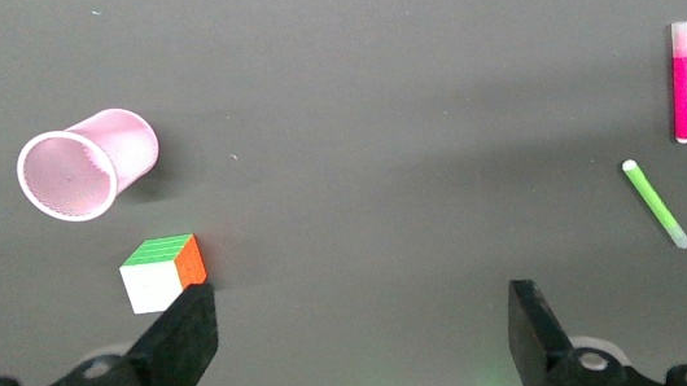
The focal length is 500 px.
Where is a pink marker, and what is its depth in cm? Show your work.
Pixel: (681, 83)
Edge pixels: (680, 22), (683, 143)
Size in pixels = √((683 − 680)² + (143 − 22)²) = 121 px
Physical size ≈ 13.1 cm
Depth = focal length × physical size / size in pixels = 500 × 13.1 / 121 = 54.1 cm
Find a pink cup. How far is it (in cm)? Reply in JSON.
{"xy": [81, 165], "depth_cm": 51.8}
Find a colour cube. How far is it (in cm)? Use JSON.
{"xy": [162, 272], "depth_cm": 53.6}
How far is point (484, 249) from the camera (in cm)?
59.5
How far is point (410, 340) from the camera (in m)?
0.632
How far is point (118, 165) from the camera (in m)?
0.477
